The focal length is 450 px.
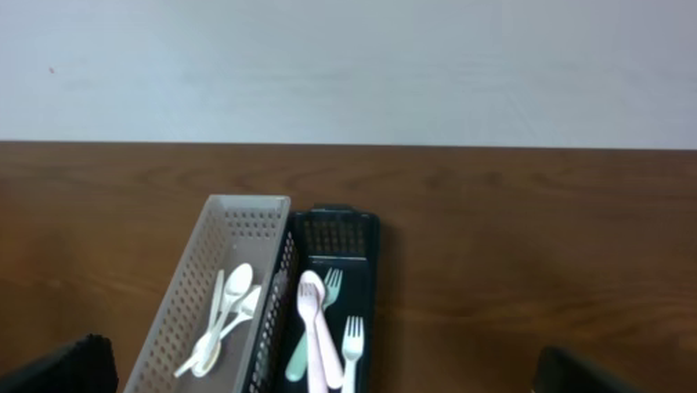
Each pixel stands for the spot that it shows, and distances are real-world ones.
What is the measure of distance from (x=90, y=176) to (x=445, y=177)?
668mm

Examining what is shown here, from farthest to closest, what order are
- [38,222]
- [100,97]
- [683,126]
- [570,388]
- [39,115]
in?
[39,115], [100,97], [38,222], [683,126], [570,388]

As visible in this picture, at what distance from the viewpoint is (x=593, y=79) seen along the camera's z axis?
2.228ft

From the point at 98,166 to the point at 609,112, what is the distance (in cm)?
91.0

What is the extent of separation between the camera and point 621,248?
62.4cm

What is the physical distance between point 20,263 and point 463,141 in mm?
773

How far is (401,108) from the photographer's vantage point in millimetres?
758

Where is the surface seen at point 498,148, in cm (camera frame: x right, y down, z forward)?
(25.6, -8.2, 79.0)

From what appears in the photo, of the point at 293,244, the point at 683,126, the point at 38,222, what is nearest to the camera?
the point at 293,244

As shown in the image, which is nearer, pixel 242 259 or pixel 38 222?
pixel 242 259

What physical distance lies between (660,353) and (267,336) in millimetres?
445

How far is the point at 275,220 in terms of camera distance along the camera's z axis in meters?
0.639

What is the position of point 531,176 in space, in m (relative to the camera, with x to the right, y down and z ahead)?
(0.291, -0.032, 0.735)

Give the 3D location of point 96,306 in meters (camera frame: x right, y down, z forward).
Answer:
(-0.370, 0.161, 0.628)

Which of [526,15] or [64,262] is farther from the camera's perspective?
[64,262]

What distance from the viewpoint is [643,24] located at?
0.616 m

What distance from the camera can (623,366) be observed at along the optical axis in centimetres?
51.3

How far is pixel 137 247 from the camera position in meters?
0.702

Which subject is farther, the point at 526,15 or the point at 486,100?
the point at 486,100

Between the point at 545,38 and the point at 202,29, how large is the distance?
50.9 centimetres

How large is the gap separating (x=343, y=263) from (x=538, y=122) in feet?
1.288

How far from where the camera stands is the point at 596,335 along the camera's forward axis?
0.540m

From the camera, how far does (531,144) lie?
77.6 cm
